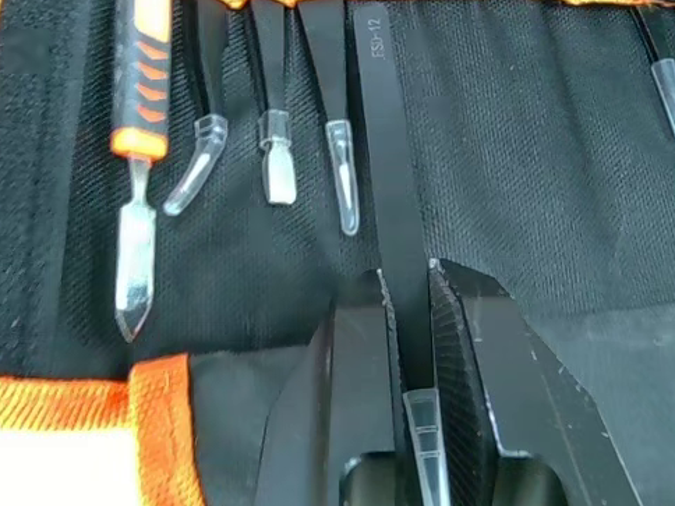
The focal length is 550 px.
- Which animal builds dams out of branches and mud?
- The beaver.
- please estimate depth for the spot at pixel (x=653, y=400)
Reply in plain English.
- Approximately 11.9cm.
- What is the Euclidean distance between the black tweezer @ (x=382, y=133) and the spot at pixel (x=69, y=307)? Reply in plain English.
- Looks like 7.1cm.
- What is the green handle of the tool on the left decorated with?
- The handle is orange and grey, with orange chevron-like marks.
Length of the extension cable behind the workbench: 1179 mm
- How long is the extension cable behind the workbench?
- 1179 mm
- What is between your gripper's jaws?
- A black tweezer with a clear tip cover.
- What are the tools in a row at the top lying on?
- They are lying on a black fabric tool roll with orange trim.
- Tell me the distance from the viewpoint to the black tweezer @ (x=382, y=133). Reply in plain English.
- It's 11.8cm away.
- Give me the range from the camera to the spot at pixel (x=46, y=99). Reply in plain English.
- 11.1cm or so.
